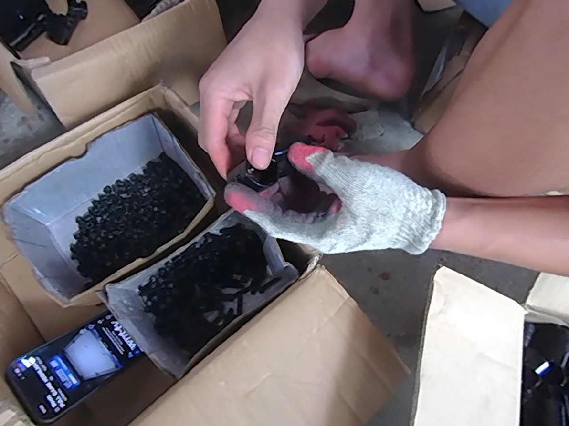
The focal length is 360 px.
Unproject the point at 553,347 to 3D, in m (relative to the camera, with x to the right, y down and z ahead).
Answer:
(0.322, 0.162, 0.458)

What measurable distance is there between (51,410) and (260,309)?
219mm

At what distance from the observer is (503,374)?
352 mm

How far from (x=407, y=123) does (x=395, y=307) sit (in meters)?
0.301

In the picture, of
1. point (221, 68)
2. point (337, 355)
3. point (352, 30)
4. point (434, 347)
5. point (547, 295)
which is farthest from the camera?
point (352, 30)

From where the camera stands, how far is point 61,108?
0.440m

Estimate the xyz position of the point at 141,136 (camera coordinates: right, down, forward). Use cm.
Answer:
(-18.9, -10.2, 46.5)

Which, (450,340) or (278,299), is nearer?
(450,340)

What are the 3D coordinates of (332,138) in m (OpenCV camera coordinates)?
(0.068, -0.107, 0.525)

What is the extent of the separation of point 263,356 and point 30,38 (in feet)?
1.908

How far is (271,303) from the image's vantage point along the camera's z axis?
1.202ft

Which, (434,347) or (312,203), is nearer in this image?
(434,347)

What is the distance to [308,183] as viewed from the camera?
35.5 cm

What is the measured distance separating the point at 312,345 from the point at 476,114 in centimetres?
24.0

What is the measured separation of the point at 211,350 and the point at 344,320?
13.8cm

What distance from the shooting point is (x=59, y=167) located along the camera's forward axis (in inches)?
15.51

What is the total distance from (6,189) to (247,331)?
0.316m

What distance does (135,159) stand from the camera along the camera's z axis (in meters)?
0.497

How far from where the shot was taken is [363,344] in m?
0.361

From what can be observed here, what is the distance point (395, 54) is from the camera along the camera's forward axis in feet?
1.617

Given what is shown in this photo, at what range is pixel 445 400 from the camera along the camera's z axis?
0.303 meters

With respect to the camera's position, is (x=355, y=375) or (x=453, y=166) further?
(x=355, y=375)

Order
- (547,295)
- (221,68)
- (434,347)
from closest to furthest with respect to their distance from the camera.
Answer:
(221,68), (434,347), (547,295)
